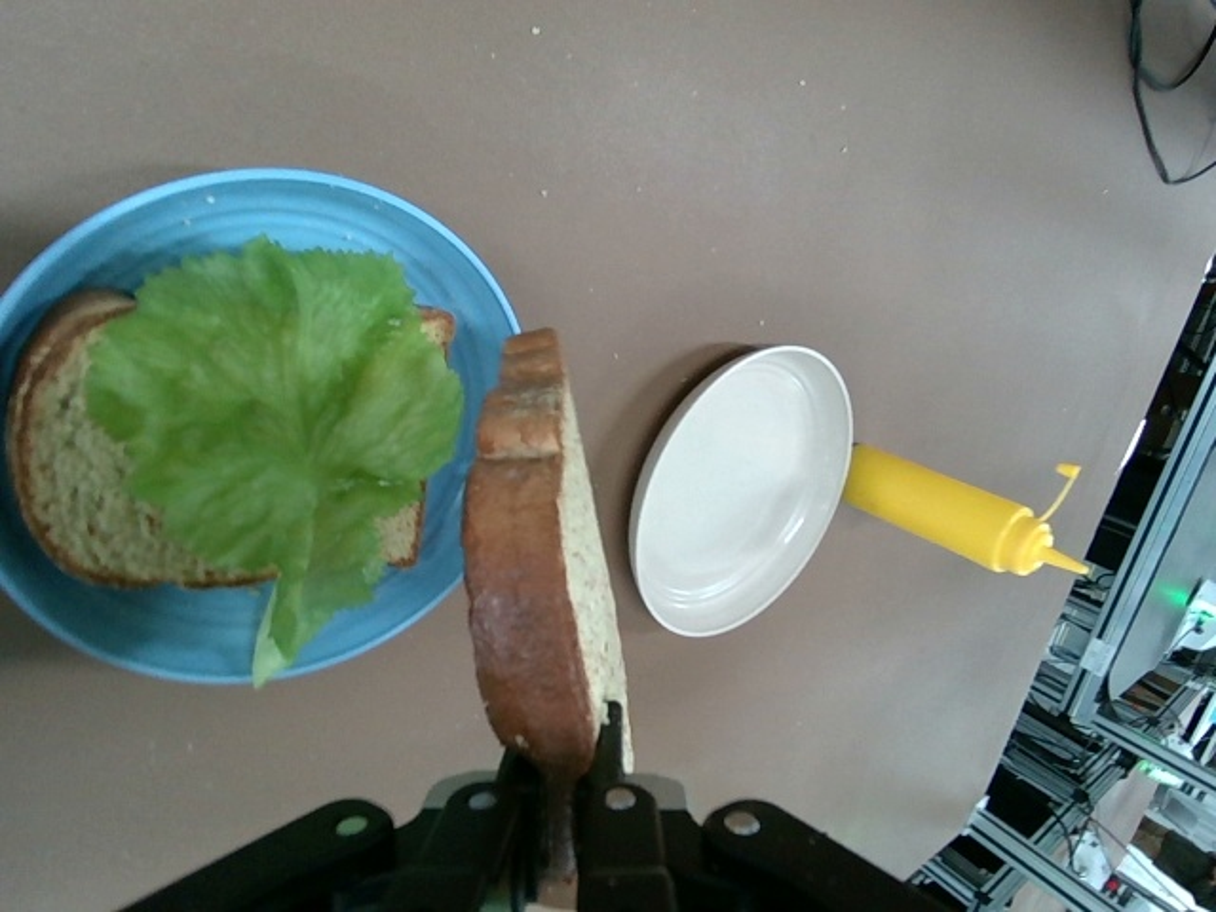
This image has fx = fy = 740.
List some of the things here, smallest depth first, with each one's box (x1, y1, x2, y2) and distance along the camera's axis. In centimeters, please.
1. green lettuce leaf: [86, 238, 464, 686], 26.4 cm
2. blue plate: [0, 169, 519, 682], 28.6 cm
3. yellow squeeze bottle: [844, 445, 1091, 576], 47.6 cm
4. white plate: [631, 346, 853, 636], 50.5 cm

